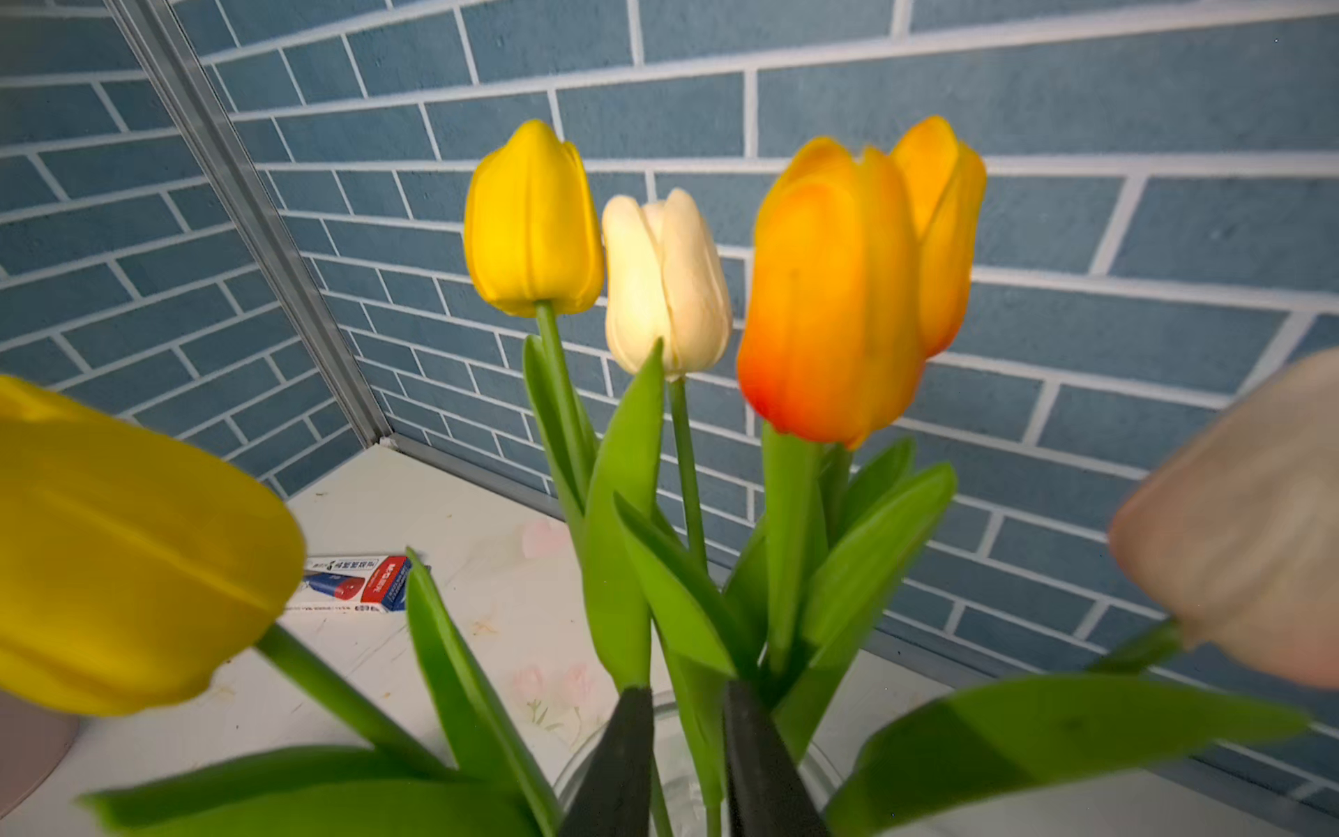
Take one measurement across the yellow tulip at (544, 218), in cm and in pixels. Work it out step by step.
True size ~ 3.1 cm
Edges: (464, 232), (594, 210)
Size in the image = sqrt((594 - 464)**2 + (232 - 210)**2) = 132 px
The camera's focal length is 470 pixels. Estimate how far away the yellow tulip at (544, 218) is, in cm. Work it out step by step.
Depth = focal length * true size / size in the image = 470 * 3.1 / 132 = 11.0 cm
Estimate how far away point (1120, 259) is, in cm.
18.9
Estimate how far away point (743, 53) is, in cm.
21.7
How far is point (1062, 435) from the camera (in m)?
0.234
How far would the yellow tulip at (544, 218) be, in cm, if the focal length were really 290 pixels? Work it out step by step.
Depth = focal length * true size / size in the image = 290 * 3.1 / 132 = 6.8 cm
